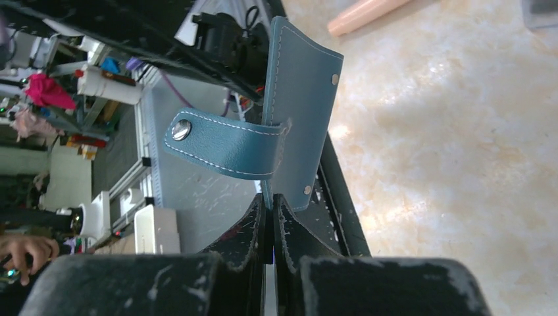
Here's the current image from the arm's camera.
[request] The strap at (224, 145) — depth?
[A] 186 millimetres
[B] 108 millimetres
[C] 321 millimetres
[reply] [B] 108 millimetres
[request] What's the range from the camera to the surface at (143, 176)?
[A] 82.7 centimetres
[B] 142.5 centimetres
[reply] [A] 82.7 centimetres
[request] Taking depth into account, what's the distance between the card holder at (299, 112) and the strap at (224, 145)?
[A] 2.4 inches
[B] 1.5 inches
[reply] [A] 2.4 inches
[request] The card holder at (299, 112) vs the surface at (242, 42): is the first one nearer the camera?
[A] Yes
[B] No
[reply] [A] Yes
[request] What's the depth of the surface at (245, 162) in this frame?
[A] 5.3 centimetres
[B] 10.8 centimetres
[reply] [B] 10.8 centimetres
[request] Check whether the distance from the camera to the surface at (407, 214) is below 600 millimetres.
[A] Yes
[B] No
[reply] [A] Yes
